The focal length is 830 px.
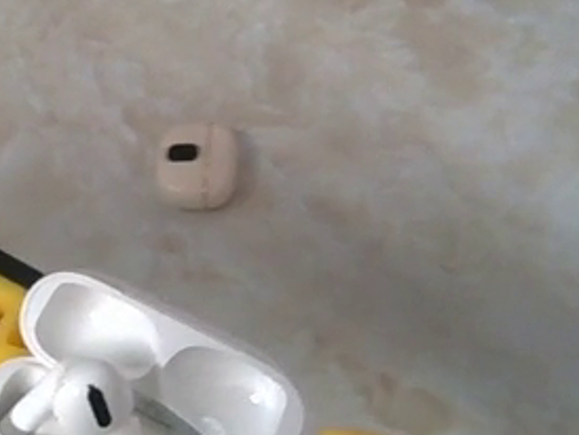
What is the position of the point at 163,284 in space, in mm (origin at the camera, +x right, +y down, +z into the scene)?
(-67, 35, 442)

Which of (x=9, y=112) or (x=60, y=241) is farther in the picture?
(x=9, y=112)

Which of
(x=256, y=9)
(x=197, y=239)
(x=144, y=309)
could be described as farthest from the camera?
(x=256, y=9)

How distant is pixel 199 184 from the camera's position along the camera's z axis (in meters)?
0.449

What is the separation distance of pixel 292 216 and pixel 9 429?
312mm

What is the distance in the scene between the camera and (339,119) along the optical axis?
497 millimetres

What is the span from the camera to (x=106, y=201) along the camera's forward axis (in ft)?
1.542

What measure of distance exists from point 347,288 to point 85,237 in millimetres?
145

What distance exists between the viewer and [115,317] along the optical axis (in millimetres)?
166

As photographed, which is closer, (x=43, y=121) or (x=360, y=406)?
(x=360, y=406)

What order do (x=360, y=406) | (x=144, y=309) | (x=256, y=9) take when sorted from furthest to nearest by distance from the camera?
(x=256, y=9) → (x=360, y=406) → (x=144, y=309)

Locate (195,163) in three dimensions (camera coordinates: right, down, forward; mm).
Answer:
(-52, -30, 453)

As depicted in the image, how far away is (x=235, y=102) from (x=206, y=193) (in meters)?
0.081

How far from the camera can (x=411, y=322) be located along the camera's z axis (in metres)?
0.430

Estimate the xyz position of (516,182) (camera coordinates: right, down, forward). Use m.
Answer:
(0.119, -0.020, 0.471)

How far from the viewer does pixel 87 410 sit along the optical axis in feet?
0.488

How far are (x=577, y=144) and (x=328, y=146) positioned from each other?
0.133m

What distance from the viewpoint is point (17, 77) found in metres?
0.522

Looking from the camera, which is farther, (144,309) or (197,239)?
(197,239)

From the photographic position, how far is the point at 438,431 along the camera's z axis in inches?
15.83

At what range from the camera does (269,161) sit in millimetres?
482

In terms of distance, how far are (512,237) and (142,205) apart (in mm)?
197

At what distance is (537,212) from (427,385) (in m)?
0.114
